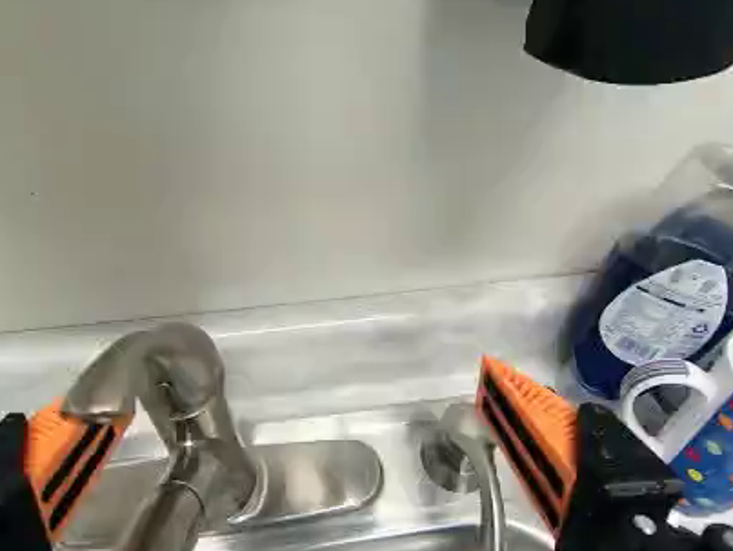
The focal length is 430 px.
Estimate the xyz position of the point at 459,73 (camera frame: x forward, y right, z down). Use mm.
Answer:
(252, 51, -113)

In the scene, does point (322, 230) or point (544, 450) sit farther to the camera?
point (322, 230)

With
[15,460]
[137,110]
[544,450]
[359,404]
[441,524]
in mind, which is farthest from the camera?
[359,404]

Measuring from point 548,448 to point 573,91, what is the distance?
22.6 cm

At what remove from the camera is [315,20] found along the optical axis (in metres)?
0.212

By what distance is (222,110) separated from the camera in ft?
0.757

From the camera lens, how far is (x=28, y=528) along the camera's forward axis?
0.102 meters

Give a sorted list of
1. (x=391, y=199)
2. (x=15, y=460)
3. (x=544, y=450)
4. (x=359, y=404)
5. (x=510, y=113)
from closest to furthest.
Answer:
(x=15, y=460), (x=544, y=450), (x=510, y=113), (x=391, y=199), (x=359, y=404)

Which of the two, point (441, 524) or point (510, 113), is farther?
point (441, 524)

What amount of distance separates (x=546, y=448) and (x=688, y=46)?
147 mm

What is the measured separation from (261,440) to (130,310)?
0.511 ft

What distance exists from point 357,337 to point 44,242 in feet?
0.801

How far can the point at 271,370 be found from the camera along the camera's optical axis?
371 mm

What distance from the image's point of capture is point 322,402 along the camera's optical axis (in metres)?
0.401

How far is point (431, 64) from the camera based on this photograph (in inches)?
9.60

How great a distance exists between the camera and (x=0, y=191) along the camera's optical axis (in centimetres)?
22.9

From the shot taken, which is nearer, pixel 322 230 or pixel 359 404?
pixel 322 230

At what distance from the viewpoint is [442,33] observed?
0.765 ft

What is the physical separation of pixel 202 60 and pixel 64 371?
0.869 feet

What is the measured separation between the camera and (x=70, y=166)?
0.230 meters

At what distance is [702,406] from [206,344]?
0.319 m

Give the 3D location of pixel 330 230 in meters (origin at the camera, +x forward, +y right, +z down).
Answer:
(0.312, -0.027, -0.033)

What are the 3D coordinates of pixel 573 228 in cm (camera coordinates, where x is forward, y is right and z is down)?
(36.8, 16.1, -3.7)
